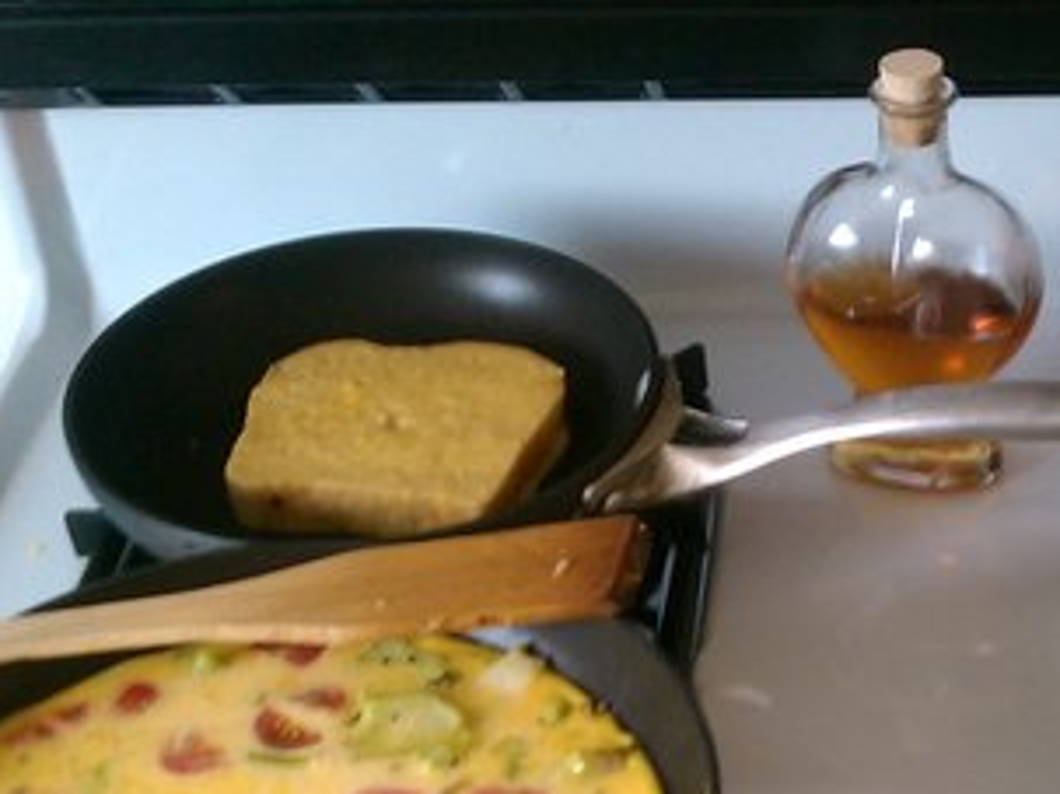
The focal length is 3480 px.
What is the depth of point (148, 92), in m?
1.302
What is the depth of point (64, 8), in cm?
125.8
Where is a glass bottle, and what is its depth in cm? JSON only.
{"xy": [914, 274], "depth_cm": 126.5}
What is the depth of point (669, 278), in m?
1.362
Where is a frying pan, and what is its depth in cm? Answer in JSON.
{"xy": [460, 292], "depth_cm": 130.4}
